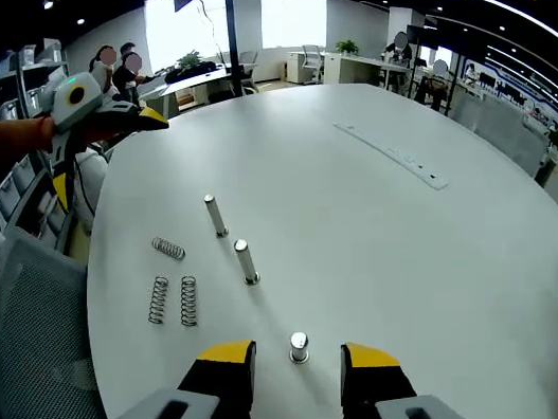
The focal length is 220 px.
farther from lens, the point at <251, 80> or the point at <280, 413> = the point at <251, 80>
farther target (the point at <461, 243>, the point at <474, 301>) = the point at <461, 243>
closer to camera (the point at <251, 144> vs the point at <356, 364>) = the point at <356, 364>
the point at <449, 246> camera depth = 9.5 in
